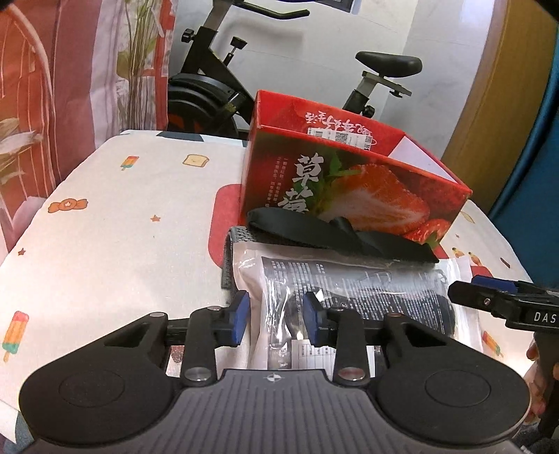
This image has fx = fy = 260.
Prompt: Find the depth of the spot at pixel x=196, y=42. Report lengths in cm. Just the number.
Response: 65.1

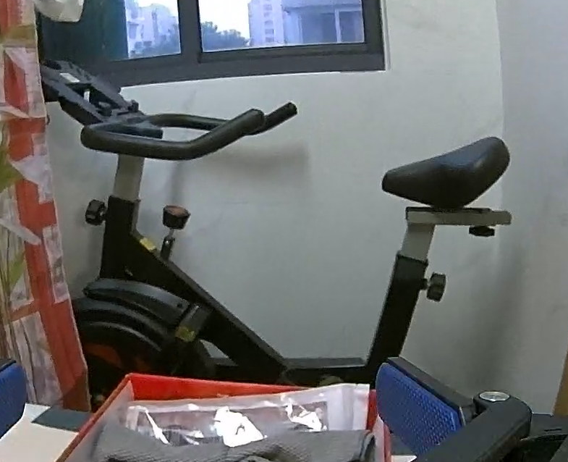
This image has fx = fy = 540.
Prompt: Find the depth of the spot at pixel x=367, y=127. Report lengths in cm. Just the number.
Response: 122.9

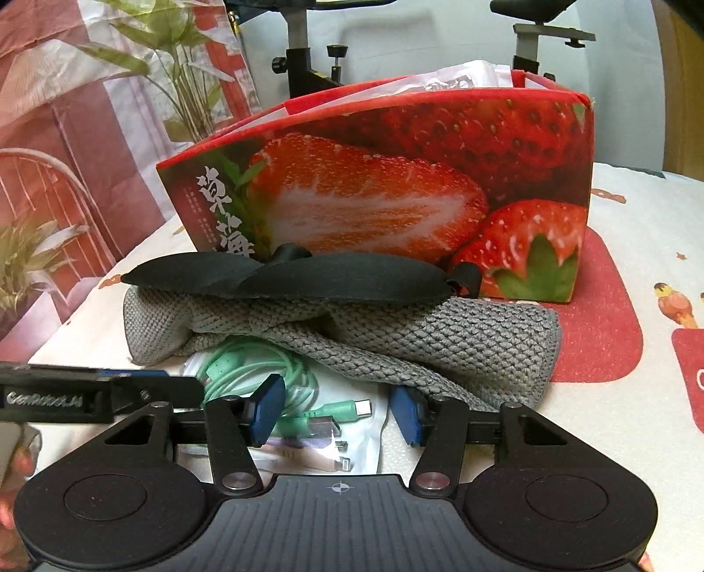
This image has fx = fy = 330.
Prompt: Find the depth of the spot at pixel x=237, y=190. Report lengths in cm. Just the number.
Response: 21.2

